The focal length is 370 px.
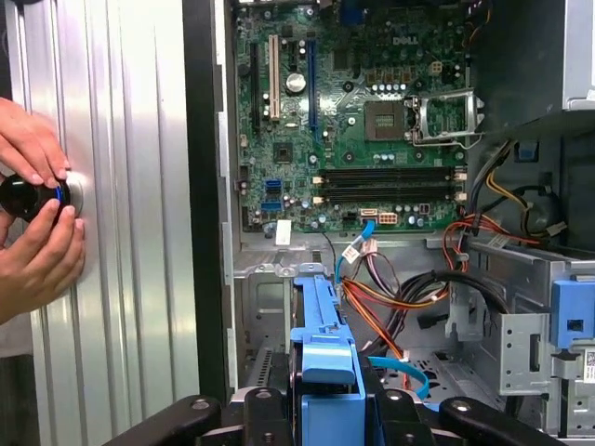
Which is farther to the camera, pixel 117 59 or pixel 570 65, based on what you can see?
pixel 117 59

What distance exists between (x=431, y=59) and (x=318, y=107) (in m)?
0.129

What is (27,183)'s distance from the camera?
38.1cm

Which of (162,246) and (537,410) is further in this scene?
(162,246)

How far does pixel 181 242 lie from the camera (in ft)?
1.421

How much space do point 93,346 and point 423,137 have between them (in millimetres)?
453

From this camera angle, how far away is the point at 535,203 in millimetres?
403

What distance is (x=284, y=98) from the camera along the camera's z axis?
0.395 meters

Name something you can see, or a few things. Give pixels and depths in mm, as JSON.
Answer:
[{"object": "blue rail", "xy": [326, 359], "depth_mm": 119}]

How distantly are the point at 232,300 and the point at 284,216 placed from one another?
0.525ft

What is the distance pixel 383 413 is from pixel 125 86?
0.444 m

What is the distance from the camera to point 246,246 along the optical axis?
41.9 cm

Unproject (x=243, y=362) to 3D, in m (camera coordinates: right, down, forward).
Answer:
(-0.059, 0.145, 0.394)

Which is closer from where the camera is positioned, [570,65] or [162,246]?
[570,65]

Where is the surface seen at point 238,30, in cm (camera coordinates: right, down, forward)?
(-6.3, -21.2, 39.0)

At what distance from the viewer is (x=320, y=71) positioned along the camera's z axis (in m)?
0.393

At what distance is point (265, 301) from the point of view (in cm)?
42.9

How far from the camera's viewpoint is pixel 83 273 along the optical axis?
0.437m
